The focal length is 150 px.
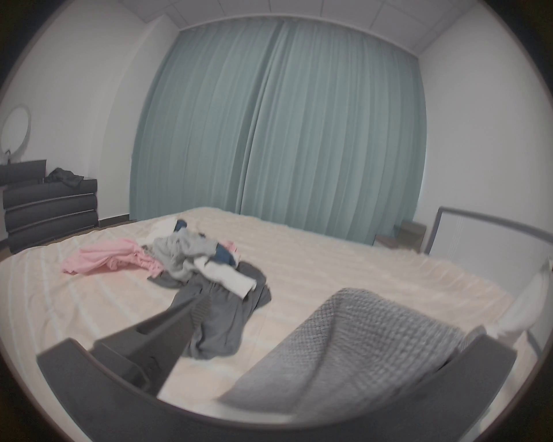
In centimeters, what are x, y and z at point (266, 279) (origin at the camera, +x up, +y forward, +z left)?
(-17.2, 42.0, 2.6)

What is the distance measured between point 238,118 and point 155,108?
1188 mm

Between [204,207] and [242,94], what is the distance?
43.93 inches

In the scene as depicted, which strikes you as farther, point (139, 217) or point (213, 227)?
point (139, 217)

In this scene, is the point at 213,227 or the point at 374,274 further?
the point at 213,227

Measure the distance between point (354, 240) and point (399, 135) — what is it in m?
1.145

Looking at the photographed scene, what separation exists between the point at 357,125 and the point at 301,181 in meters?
0.742

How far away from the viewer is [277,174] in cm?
124.4

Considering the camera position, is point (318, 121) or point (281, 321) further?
point (318, 121)

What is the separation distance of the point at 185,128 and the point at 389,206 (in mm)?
2214

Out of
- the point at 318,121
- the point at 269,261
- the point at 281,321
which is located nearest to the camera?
the point at 281,321

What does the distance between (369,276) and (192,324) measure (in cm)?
64.2

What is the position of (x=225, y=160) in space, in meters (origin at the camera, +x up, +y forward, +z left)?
(0.550, 1.258, 0.450)

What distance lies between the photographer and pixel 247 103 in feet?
3.698

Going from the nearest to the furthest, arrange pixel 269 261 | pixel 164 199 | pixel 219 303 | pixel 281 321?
pixel 219 303 → pixel 281 321 → pixel 269 261 → pixel 164 199

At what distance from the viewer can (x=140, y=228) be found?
1.719ft

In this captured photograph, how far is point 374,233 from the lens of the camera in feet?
4.351

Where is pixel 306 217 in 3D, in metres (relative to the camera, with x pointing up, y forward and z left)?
(0.031, 1.294, -0.267)

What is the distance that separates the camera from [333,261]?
2.042ft

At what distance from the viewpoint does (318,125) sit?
3.694 ft

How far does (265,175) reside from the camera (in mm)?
1253

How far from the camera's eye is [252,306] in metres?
0.280

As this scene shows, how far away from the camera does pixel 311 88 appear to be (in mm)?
1056
